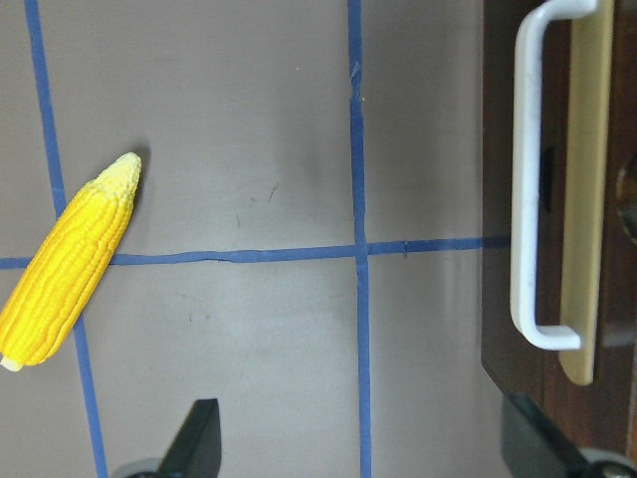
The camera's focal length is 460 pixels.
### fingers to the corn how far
I'd put it at 27.7 centimeters.

